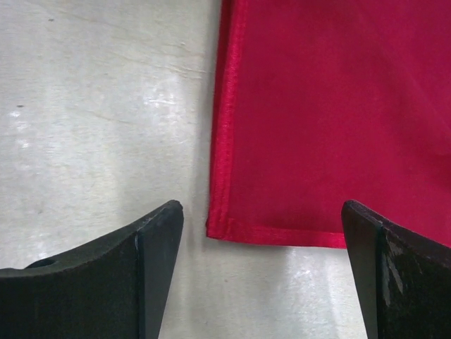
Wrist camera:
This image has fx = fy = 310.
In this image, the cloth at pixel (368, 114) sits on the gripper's right.
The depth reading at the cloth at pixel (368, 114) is 0.194 metres.
